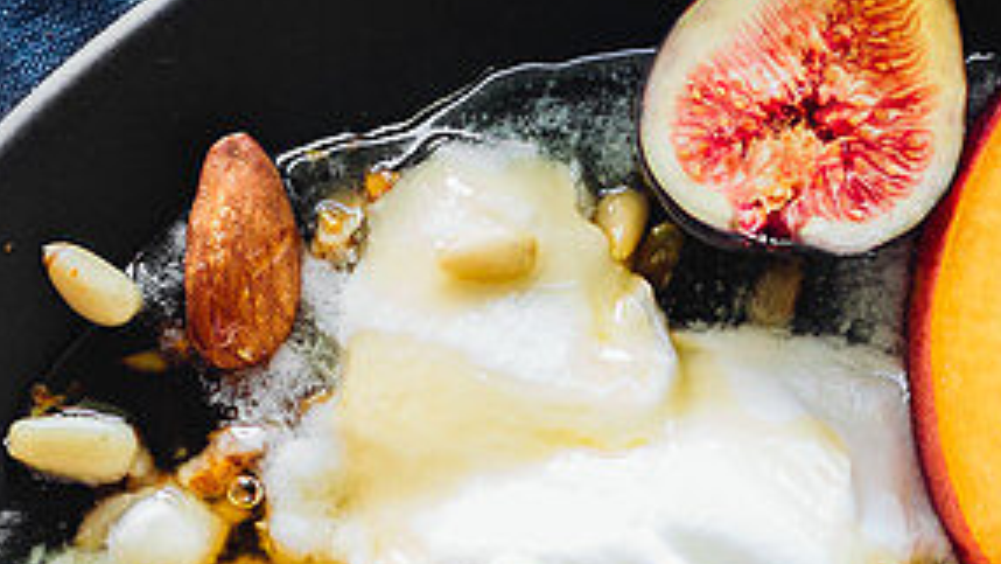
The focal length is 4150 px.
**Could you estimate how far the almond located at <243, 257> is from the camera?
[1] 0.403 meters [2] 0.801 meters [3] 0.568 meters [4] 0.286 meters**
1

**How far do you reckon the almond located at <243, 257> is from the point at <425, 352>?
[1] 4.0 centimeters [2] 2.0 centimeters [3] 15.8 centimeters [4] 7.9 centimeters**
2

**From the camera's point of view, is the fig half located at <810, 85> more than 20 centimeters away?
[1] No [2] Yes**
2

